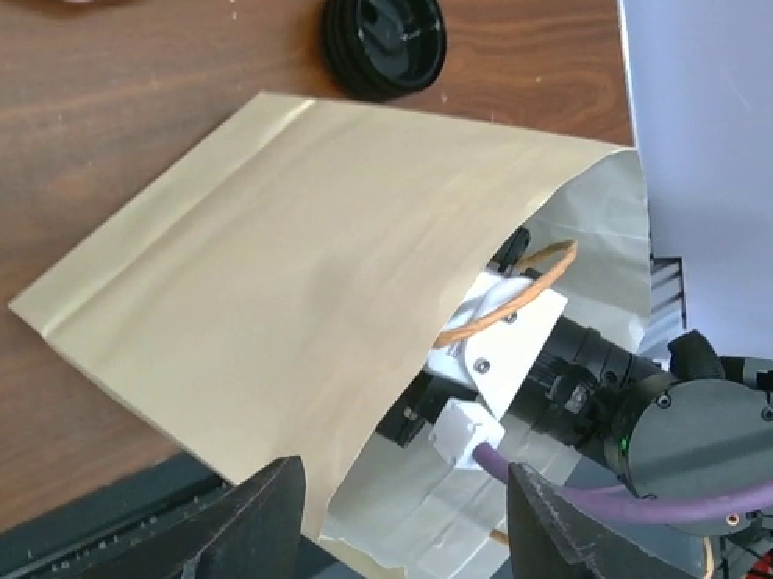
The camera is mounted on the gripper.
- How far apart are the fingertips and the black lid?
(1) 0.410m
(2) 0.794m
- 1
